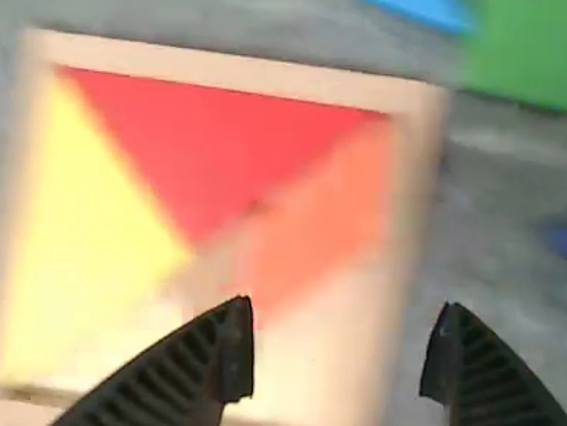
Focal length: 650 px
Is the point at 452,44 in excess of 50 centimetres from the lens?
no
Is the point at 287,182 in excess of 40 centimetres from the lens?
no
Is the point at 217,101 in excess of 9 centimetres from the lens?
yes
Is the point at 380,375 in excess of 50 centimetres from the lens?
no
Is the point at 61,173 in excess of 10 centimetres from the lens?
yes
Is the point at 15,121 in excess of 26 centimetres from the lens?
no
